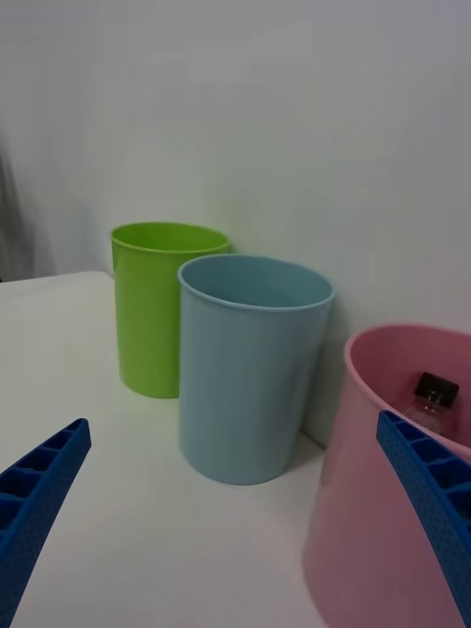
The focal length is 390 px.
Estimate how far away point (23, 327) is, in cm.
70.2
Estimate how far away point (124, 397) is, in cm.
55.1
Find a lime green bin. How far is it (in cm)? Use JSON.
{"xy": [144, 265], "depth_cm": 47.1}
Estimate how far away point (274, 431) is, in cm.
40.9
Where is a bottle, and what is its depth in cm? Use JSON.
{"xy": [432, 402], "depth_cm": 32.4}
